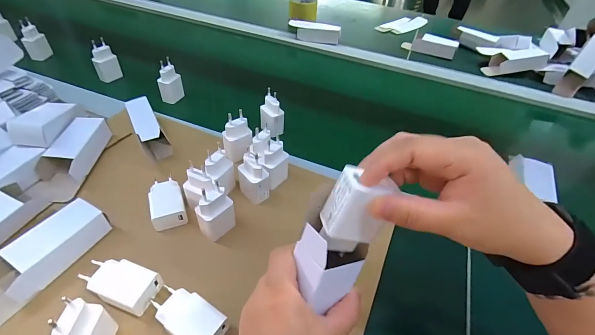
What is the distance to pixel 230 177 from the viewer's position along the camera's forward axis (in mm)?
423

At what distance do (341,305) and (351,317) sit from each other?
11 millimetres

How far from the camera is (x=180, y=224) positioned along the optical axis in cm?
38.8

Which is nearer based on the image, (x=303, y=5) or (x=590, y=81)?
(x=590, y=81)

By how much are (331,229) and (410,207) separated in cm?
5.5

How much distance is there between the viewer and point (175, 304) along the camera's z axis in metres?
0.307

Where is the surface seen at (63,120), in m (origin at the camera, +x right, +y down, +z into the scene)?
(-0.331, -0.067, 0.445)

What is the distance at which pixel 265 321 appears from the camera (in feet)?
0.703

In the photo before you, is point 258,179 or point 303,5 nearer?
point 258,179

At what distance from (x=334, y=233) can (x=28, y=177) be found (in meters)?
0.426

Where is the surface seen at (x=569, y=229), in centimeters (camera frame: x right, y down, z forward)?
(16.5, 3.7, 19.1)

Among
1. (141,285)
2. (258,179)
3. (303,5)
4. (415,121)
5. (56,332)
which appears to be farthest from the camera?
(303,5)

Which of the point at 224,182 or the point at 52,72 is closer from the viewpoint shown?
the point at 224,182

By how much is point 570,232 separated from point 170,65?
0.601m

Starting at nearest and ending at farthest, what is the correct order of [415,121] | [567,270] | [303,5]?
[567,270] < [415,121] < [303,5]

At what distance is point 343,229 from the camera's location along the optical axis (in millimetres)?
214

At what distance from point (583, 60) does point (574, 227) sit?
0.724 metres

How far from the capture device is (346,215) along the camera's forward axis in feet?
0.682

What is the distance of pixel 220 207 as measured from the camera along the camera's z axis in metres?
0.362

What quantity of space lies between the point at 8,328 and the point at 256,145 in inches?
12.35

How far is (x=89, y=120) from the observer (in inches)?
18.36

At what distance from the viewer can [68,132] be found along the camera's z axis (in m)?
0.445

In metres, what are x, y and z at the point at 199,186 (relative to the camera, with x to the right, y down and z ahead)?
(-0.117, 0.022, 0.376)
